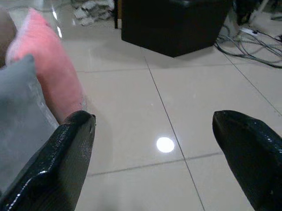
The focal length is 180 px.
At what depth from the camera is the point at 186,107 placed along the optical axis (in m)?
0.787

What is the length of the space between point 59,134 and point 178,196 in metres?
0.566

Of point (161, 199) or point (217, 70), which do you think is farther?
point (217, 70)

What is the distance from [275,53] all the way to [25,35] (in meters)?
1.353

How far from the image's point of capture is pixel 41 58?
1.412 ft

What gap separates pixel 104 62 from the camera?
3.081 feet

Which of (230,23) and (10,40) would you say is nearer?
(10,40)

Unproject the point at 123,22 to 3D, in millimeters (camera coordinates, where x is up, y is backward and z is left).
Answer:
(476, -1029, 100)

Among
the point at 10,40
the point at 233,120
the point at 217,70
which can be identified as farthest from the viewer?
the point at 217,70

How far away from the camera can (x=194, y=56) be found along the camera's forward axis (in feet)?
3.406

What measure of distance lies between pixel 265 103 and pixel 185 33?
0.515 meters

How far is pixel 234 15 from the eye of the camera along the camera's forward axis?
1078 mm

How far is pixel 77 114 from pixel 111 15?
1396mm

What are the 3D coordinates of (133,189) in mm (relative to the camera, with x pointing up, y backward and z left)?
(-263, -547, 23)

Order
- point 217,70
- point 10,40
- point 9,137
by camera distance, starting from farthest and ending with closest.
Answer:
point 217,70 → point 10,40 → point 9,137

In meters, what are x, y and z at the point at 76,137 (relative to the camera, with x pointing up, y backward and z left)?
(-0.013, -0.071, 0.026)

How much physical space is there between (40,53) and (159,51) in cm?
72.5

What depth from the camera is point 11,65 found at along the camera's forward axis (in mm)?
357

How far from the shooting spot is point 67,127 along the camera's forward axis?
7.3 cm

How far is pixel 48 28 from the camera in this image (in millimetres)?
518

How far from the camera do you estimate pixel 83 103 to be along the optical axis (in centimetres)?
73.5

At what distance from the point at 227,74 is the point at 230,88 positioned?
113mm

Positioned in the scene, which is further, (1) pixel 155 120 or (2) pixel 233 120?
(1) pixel 155 120
